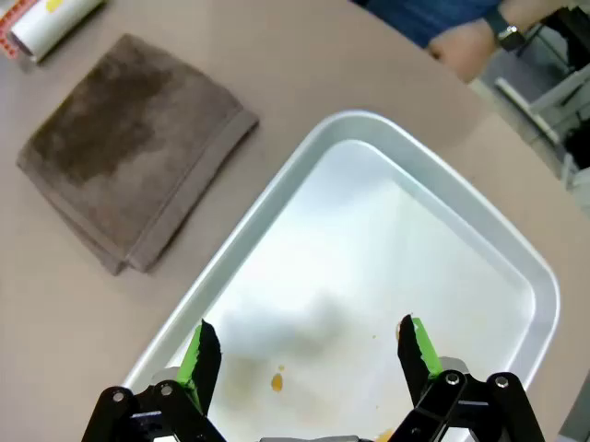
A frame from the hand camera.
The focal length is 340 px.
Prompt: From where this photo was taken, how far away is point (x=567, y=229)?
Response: 238 mm

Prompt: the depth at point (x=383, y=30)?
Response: 273 mm

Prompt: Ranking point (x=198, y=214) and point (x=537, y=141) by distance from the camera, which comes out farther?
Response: Point (x=537, y=141)

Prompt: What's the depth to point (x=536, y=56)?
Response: 1188 mm

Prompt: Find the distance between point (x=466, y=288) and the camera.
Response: 236 mm

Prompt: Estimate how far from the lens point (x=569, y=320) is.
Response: 225 mm

